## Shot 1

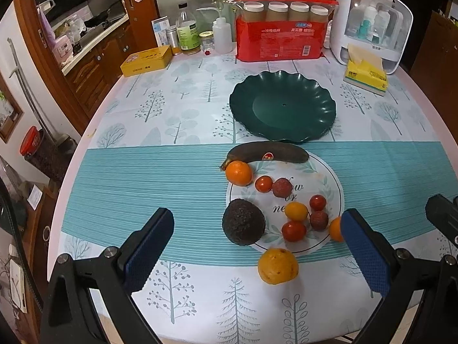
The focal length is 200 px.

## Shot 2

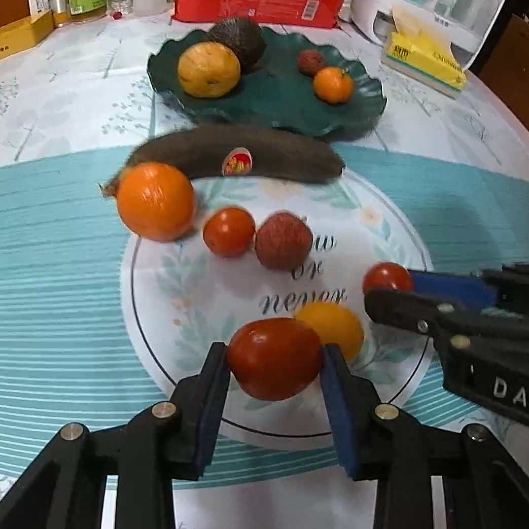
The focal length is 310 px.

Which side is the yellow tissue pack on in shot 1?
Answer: right
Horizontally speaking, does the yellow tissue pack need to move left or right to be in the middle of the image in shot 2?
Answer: left
